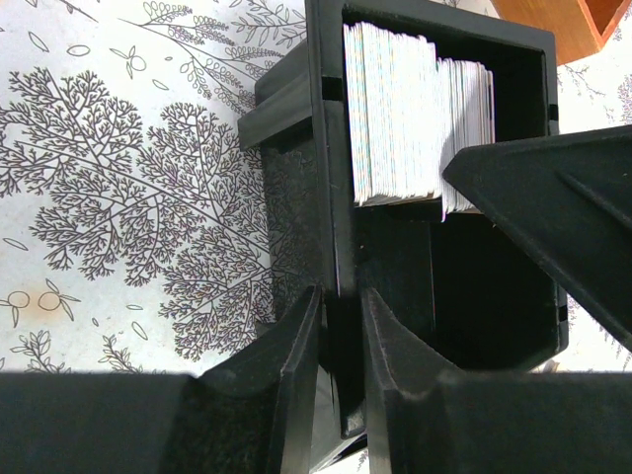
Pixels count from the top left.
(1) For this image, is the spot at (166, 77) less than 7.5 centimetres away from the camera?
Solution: no
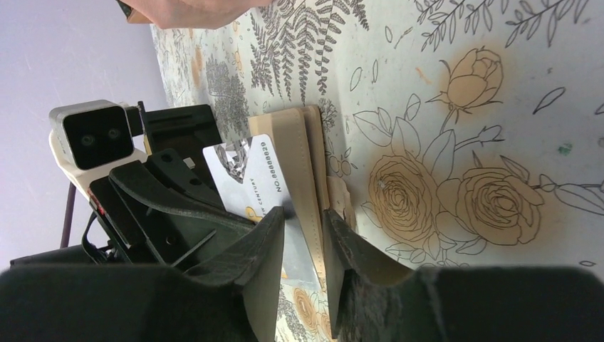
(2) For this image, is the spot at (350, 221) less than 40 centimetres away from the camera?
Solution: yes
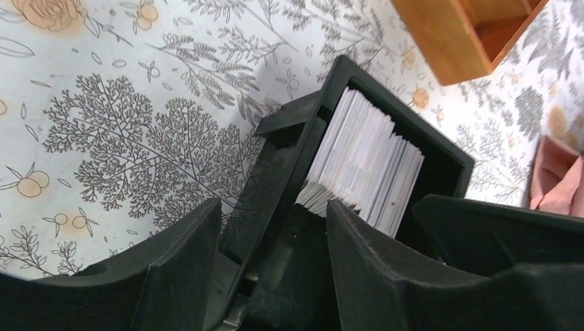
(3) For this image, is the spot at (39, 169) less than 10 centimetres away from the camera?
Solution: no
